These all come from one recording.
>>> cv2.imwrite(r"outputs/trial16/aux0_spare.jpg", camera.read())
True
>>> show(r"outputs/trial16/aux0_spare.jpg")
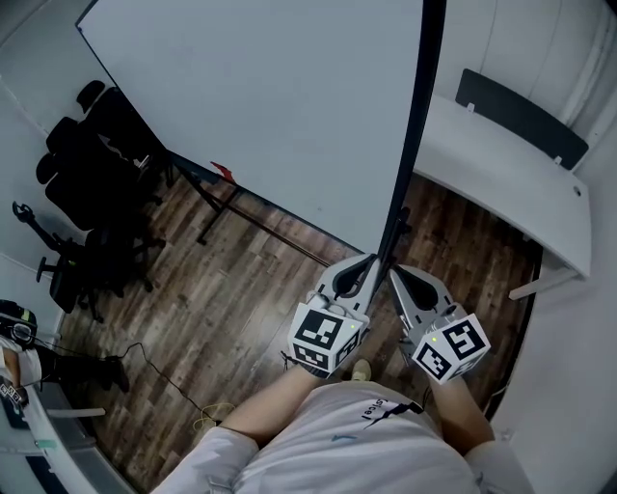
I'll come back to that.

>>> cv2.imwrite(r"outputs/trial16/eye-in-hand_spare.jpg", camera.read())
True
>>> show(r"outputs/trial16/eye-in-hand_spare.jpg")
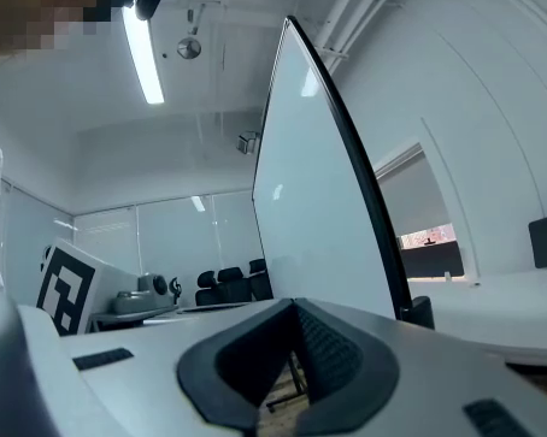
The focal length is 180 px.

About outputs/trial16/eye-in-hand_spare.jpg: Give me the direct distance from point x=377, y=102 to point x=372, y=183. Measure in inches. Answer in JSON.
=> {"estimate_in": 63.7}
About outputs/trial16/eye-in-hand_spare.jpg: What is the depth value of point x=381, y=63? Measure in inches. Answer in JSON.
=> {"estimate_in": 42.2}
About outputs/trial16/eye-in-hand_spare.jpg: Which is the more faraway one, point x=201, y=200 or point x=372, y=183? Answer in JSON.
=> {"estimate": "point x=201, y=200"}
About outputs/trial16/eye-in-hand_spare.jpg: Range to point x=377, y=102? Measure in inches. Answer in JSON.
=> {"estimate_in": 49.2}
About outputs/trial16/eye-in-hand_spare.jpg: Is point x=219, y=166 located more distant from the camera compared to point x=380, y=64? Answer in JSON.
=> {"estimate": true}
